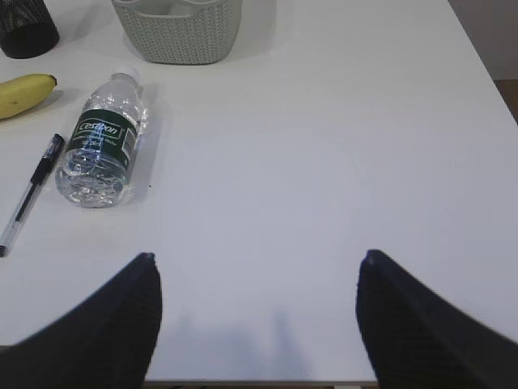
Does the bottle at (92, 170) lie closer than 60 cm to the tips of the claw? Answer in JSON. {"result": true}
